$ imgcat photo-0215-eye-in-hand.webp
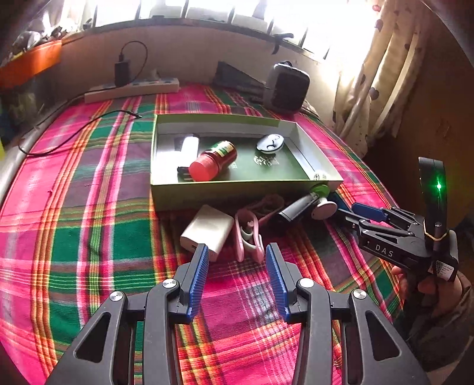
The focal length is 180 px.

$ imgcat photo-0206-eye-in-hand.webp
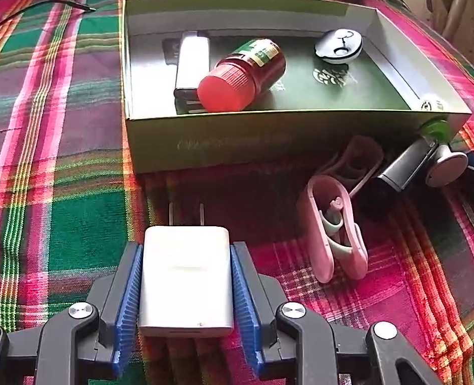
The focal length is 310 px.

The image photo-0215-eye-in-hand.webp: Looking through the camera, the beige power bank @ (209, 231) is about 14 cm away.
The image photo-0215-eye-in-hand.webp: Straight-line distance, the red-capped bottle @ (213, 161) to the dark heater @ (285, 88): 35 cm.
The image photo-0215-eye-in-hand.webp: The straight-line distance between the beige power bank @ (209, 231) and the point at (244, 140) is 19 cm.
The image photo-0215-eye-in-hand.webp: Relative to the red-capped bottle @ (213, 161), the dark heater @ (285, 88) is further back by 20 cm.
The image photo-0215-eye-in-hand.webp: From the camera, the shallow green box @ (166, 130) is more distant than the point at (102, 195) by 9 cm.
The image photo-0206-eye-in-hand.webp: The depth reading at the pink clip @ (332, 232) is 14 cm.
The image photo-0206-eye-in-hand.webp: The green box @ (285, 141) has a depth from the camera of 15 cm.
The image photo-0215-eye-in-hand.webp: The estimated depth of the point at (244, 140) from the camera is 28 cm.
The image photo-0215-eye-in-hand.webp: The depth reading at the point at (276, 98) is 40 cm.
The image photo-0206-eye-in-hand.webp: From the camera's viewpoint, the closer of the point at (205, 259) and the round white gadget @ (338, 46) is the point at (205, 259).
